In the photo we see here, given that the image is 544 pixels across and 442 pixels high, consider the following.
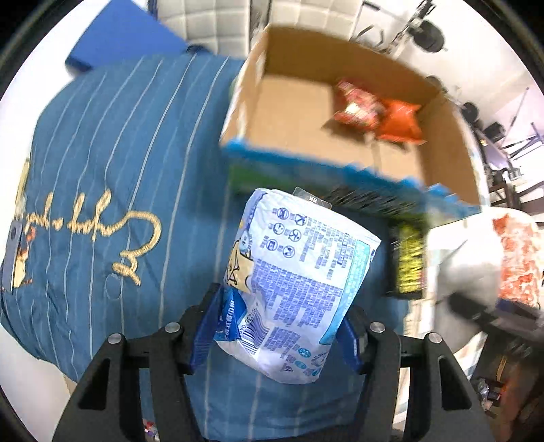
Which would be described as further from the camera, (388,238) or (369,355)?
(388,238)

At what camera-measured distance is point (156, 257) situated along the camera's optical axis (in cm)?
21.2

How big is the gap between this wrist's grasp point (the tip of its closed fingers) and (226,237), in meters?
0.11

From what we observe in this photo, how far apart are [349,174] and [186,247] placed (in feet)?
0.60

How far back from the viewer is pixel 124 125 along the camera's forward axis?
222mm

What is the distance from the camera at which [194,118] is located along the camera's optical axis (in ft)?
0.80

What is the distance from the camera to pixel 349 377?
0.705ft

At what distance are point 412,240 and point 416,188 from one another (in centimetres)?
13.6

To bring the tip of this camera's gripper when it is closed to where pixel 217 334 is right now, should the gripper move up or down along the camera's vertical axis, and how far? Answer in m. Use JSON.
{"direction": "down", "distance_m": 0.020}

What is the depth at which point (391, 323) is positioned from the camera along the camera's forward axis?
0.23 meters

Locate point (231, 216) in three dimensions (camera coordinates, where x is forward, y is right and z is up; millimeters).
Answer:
(232, -47, 15)

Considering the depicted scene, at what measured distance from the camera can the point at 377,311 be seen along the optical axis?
234mm

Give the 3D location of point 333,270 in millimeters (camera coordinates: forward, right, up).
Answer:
(84, 25, -17)

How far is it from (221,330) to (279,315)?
34mm

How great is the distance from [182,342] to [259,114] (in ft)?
0.91

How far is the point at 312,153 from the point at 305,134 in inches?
1.20

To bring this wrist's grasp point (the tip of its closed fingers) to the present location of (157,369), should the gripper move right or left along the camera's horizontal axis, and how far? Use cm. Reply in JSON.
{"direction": "left", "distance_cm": 3.7}

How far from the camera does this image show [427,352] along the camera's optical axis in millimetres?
52

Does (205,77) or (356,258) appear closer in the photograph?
(356,258)

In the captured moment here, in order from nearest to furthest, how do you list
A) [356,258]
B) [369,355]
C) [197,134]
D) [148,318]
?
[369,355] → [356,258] → [148,318] → [197,134]

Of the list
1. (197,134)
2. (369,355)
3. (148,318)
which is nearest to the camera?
(369,355)

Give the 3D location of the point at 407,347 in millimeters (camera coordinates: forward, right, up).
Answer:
(61, 54, -47)

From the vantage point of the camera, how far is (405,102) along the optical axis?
282 millimetres

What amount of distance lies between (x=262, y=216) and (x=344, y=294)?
0.05 meters

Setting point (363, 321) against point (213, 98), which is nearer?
point (363, 321)

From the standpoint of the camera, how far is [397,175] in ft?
0.88

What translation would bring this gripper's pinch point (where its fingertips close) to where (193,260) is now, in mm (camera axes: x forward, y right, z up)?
(88, -88, 1)
